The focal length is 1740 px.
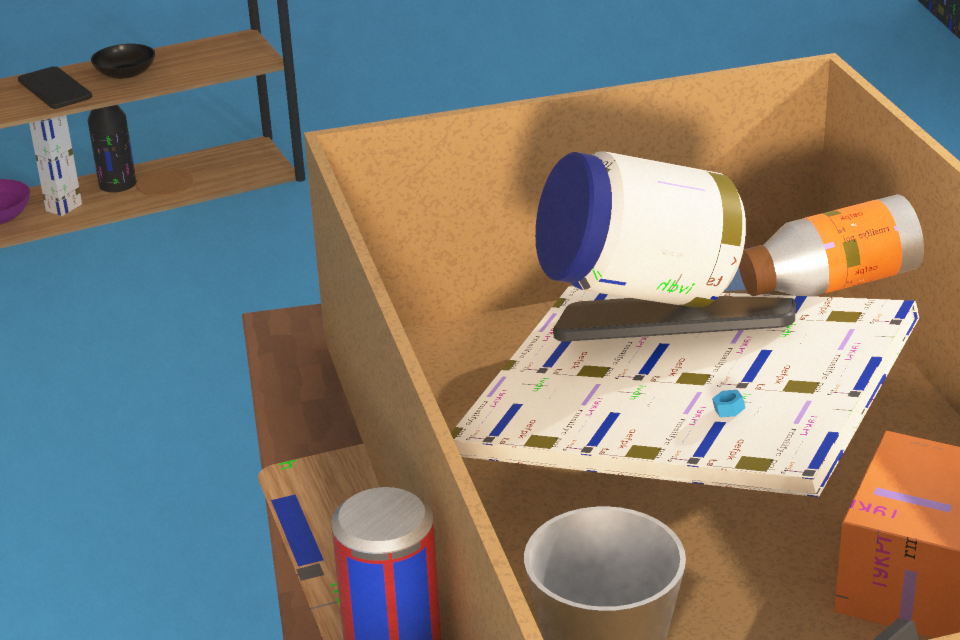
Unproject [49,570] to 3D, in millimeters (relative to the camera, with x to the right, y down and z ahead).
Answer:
(-514, 299, 2080)

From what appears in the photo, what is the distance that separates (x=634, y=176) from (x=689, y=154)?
0.264 metres

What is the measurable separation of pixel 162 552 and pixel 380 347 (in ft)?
3.760

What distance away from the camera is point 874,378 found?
1.009 meters

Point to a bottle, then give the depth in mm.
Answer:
[836, 250], 1075 mm

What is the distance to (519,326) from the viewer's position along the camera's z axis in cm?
129.9

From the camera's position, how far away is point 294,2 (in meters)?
3.607

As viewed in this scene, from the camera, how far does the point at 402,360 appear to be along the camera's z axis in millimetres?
962

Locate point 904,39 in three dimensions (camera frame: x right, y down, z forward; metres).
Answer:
(0.811, -0.536, 3.328)

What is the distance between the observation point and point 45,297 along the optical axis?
2.625 m

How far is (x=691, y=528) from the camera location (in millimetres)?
1090

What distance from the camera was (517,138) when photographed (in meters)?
1.248

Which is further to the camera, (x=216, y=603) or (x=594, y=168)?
(x=216, y=603)

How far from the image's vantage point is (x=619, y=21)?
3.456 meters

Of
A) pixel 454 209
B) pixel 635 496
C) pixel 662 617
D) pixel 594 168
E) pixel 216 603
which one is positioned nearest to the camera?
pixel 662 617

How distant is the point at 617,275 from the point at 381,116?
2.122 meters

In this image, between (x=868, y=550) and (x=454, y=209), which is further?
(x=454, y=209)

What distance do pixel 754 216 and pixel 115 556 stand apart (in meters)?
1.064

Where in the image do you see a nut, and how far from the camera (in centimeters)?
[728,403], 100.5 centimeters
